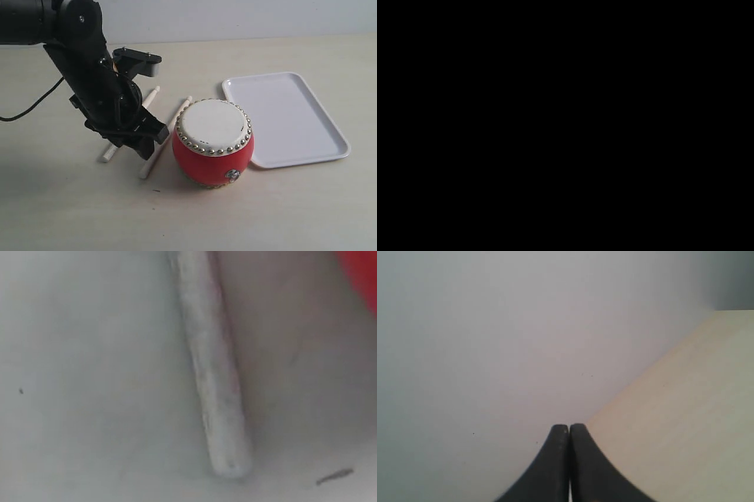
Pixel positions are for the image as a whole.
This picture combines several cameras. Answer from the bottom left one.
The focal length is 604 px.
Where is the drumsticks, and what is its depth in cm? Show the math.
Location: (206, 320)
Endpoints: (182, 315), (225, 307)
Span in pixels = sqrt((225 - 182)**2 + (315 - 307)**2) = 44 px
Real span ~ 1.4 cm
Depth = focal length * real span / span in pixels = 604 * 1.4 / 44 = 19.2 cm
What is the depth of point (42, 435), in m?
0.194
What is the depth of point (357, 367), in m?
0.202
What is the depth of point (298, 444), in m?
0.205
